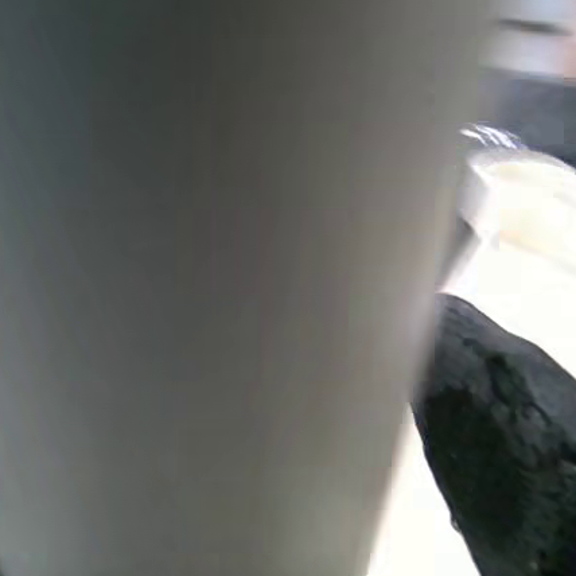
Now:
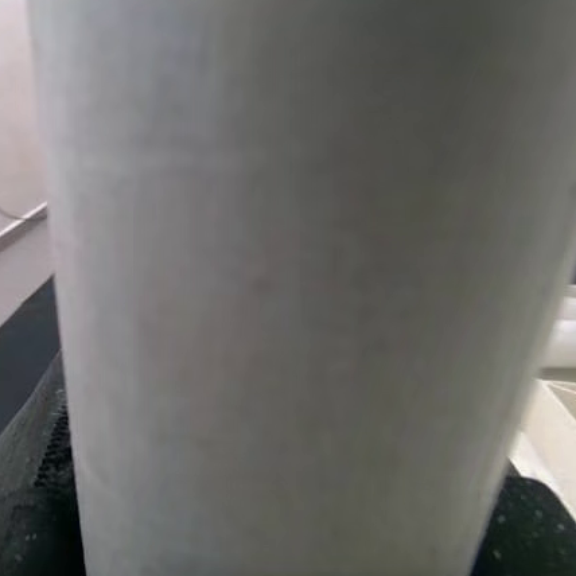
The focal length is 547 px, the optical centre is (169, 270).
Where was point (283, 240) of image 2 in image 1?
out of view
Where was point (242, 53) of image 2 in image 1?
out of view
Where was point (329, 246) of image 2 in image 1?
out of view
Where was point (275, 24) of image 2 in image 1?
out of view
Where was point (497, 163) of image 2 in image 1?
out of view
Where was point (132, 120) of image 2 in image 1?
out of view
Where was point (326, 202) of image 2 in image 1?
out of view
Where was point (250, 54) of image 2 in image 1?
out of view
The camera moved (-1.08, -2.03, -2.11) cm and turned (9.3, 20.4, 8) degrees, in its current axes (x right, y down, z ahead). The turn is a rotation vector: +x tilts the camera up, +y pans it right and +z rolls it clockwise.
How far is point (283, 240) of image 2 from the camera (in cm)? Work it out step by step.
Same point in image 1: out of view, so can't triangulate
Estimated depth ≈ 4.7 cm
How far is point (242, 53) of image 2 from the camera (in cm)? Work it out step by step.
Same point in image 1: out of view, so can't triangulate
Estimated depth ≈ 4.2 cm
